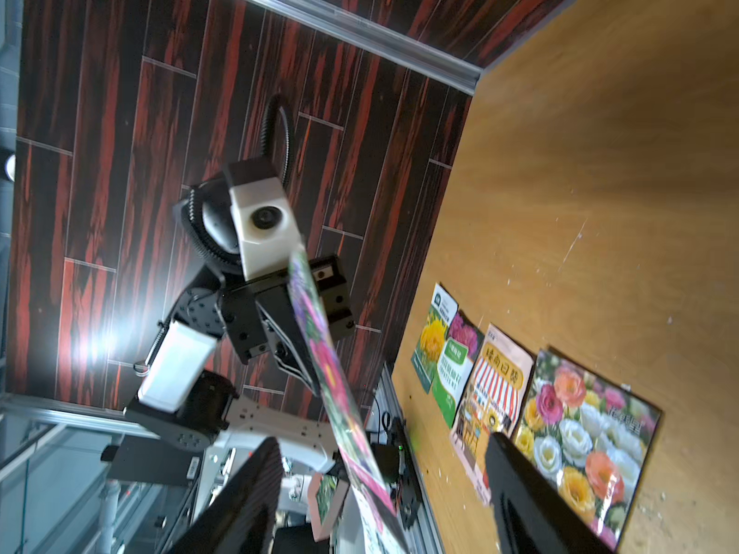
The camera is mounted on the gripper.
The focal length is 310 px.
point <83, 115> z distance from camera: 27.4 inches
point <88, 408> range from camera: 33.5 inches
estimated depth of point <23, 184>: 28.2 inches
